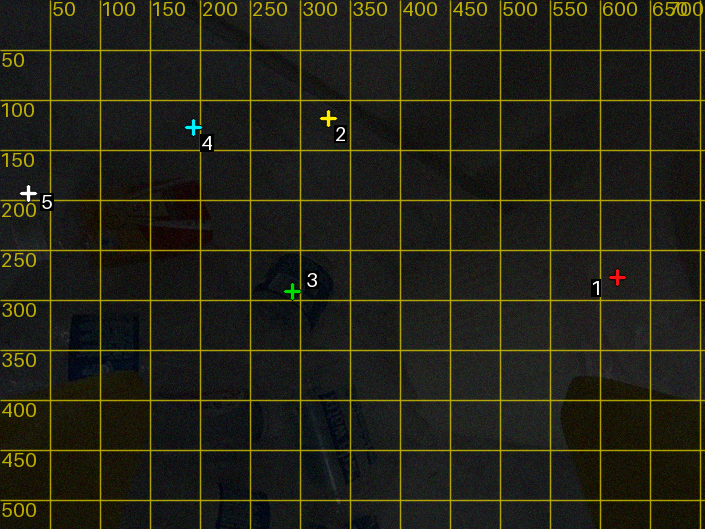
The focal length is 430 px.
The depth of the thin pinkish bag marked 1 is 261 millimeters.
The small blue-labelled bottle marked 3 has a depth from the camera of 367 millimeters.
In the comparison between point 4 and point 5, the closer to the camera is point 5.
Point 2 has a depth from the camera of 530 millimeters.
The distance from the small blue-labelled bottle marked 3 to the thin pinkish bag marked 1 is 238 millimeters.
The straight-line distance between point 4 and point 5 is 156 millimeters.
